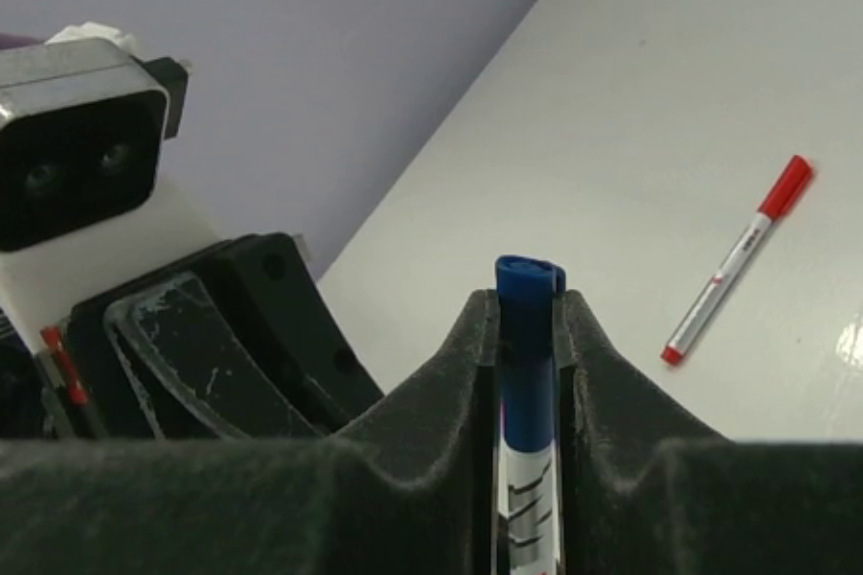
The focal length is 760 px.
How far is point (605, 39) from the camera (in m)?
0.683
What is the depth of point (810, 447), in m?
0.035
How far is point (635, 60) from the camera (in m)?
0.629
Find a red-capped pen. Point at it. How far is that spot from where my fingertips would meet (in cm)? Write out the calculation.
Where the fingertips would meet: at (528, 306), depth ≈ 15.0 cm
Red-capped pen: at (796, 177), depth ≈ 42.6 cm
Forward = object depth - fingertip depth = 42.6 - 15.0 = 27.6 cm
Right of the fingertips ≈ 15.0 cm
Down from the fingertips ≈ -4.4 cm
Straight-line distance = √(forward² + right² + down²) = √(27.6² + 15.0² + (-4.4)²) = 31.7 cm
